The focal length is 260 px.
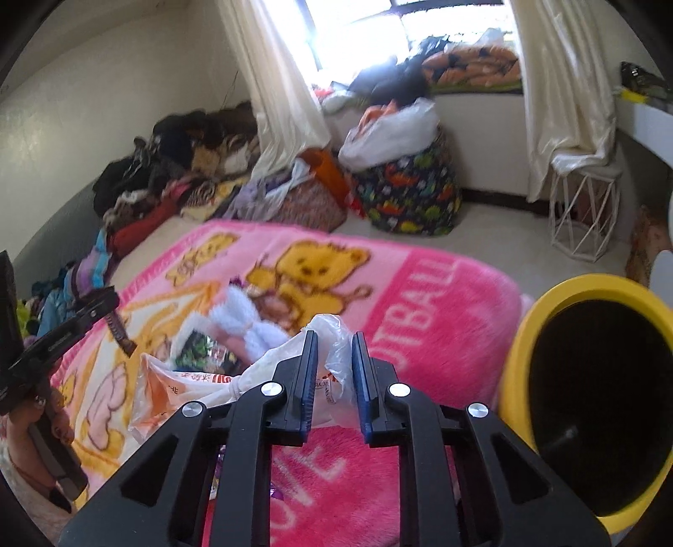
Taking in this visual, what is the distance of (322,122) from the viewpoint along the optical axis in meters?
1.456

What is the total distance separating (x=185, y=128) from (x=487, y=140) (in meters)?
1.771

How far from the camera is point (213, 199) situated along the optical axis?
147.5 cm

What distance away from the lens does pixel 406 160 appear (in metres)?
0.949

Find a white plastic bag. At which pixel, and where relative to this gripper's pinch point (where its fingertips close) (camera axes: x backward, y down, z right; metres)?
[328, 337], offset (0.012, -0.008, -0.004)

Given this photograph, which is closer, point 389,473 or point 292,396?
point 292,396

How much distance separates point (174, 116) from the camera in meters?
1.293

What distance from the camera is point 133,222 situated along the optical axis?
1160 mm

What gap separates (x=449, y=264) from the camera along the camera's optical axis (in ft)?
1.018

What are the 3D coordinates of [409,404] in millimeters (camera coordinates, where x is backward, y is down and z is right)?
(-69, 39, 23)

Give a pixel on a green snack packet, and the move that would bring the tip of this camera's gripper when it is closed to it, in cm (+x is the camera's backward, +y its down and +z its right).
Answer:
[198, 345], offset (-13.3, 4.5, -16.0)

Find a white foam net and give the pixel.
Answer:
(248, 320)

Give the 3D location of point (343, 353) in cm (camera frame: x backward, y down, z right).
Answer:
(-10.7, 3.3, 0.3)

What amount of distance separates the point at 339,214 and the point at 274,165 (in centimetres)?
52.9

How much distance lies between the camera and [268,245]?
1.516ft

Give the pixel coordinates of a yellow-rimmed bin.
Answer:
[589,379]

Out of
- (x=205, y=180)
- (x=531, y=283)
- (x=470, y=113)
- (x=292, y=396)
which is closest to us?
(x=292, y=396)

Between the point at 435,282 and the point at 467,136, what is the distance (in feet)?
3.990

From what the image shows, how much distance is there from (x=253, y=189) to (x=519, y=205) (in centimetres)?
149.4

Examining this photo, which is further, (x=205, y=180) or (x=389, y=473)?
(x=205, y=180)

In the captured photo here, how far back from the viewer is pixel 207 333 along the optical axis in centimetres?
27.9

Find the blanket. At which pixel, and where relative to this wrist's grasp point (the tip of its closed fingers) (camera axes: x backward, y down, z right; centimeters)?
(421, 303), offset (-14.4, -0.6, 9.4)
